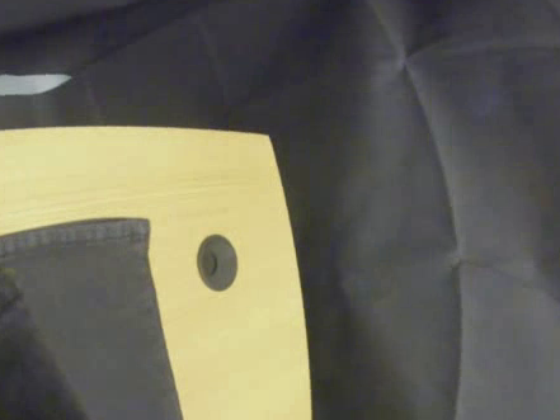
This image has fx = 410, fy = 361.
Q1. How far does the camera sit from the spot at pixel [217, 236]?
(A) 15.6 cm (B) 44.3 cm (C) 26.3 cm (D) 74.8 cm
A1. B

Q2. How far does the camera sit from the black cloth wall at [457, 286]?
(A) 63.8 cm (B) 123.2 cm (C) 17.1 cm (D) 33.0 cm
A2. A

Q3. How far does the camera sit from the spot at pixel [316, 402]?
(A) 52.2 cm (B) 144.7 cm (C) 103.0 cm (D) 73.4 cm
A3. D

Q4. How far does the camera sit from the spot at pixel [260, 307]?
(A) 23.1 cm (B) 48.0 cm (C) 11.2 cm
A4. B

Q5. How far does the camera sit from the spot at pixel [376, 94]?
(A) 46.5 cm (B) 74.7 cm
A5. B

Q6. How far does the camera sit from the spot at pixel [168, 241]?
(A) 38.0 cm (B) 17.9 cm (C) 80.4 cm
A6. A

Q7. Could you estimate how far the spot at pixel [286, 50] is from the camera?
(A) 233.6 cm (B) 52.3 cm (C) 141.9 cm (D) 86.2 cm
A7. D

